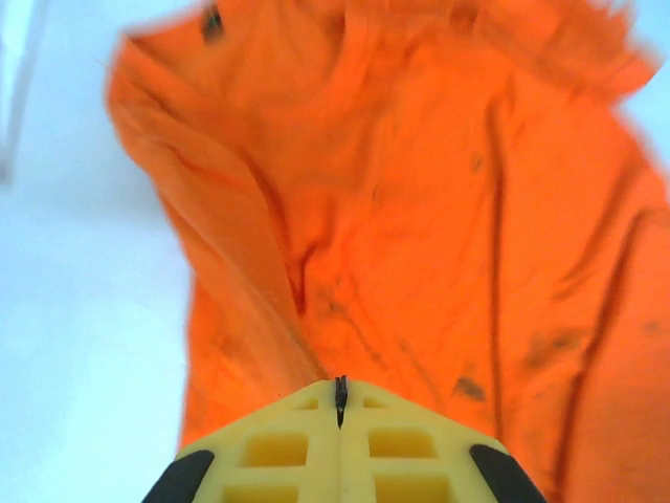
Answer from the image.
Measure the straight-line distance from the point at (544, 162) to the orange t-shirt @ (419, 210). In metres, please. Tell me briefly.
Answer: Best guess: 0.101 m.
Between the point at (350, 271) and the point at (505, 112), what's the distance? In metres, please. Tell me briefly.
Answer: They're about 0.164 m apart.
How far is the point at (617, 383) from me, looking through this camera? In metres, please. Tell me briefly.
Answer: Estimated at 0.268 m.
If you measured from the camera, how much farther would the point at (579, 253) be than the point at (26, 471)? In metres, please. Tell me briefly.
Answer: Around 0.044 m, I think.
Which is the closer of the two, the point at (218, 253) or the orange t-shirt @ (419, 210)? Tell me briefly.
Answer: Going with the point at (218, 253).
